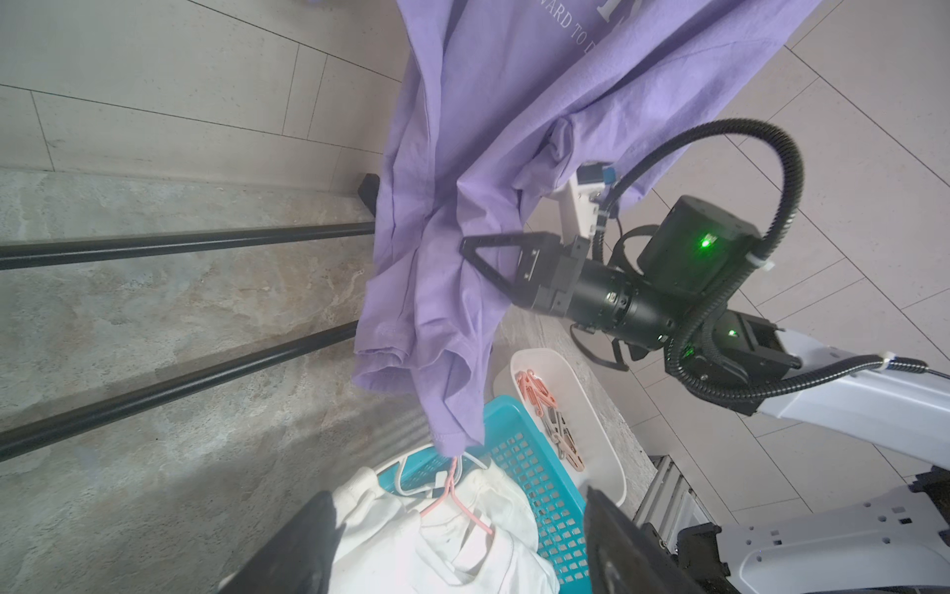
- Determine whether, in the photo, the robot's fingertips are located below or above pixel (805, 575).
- The robot's fingertips appear above pixel (805, 575) in the photo.
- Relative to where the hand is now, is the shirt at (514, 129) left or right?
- Looks like right.
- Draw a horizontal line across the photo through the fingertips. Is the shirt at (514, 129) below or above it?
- In the photo, the shirt at (514, 129) is above the fingertips.
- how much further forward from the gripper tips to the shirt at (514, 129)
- 23.0 centimetres forward.
